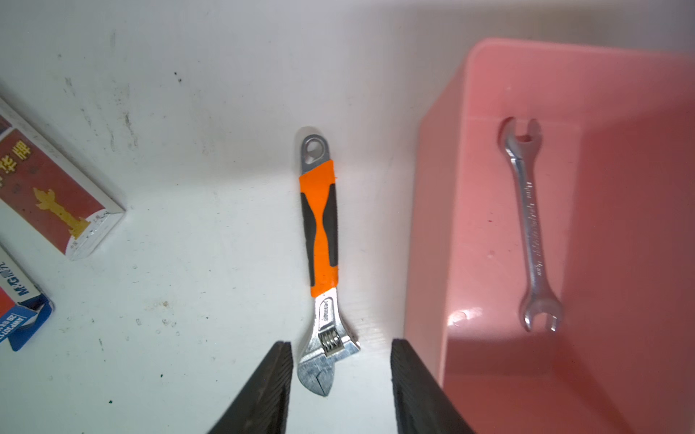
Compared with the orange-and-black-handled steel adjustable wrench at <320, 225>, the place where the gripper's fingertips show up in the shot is lower.
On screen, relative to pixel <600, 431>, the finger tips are higher.
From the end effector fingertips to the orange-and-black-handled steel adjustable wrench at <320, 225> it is 10.5 cm.
